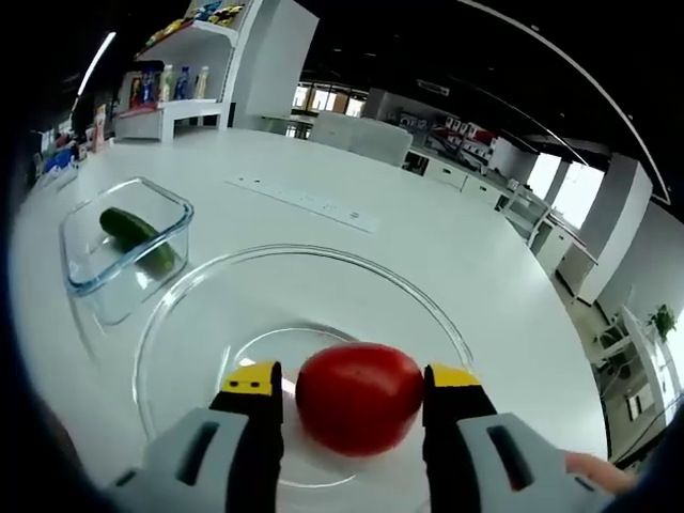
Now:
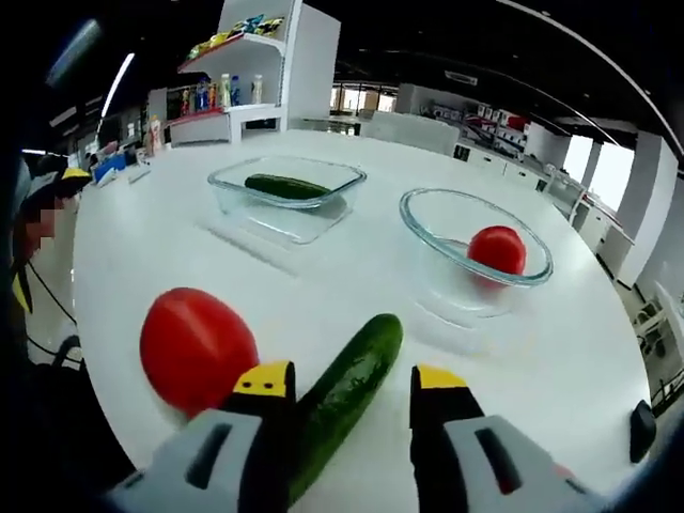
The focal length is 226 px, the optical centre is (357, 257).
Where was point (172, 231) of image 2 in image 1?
out of view
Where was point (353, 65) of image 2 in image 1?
[325, 66]
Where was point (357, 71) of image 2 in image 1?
[329, 71]
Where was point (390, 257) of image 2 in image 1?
[198, 359]
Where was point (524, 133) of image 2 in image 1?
[490, 146]
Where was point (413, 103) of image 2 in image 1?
[381, 109]
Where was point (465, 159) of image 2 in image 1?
[422, 171]
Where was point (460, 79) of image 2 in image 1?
[431, 89]
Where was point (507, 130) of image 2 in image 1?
[473, 143]
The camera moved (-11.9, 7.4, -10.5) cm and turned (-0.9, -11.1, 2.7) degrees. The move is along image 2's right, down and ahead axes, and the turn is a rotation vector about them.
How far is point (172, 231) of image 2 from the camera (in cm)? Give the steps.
Match in image 1: out of view, so can't triangulate
Depth: about 23.5 cm
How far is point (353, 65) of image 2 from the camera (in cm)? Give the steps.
Match in image 1: (325, 66)
Lens distortion: too large to triangulate
Depth: about 452.7 cm
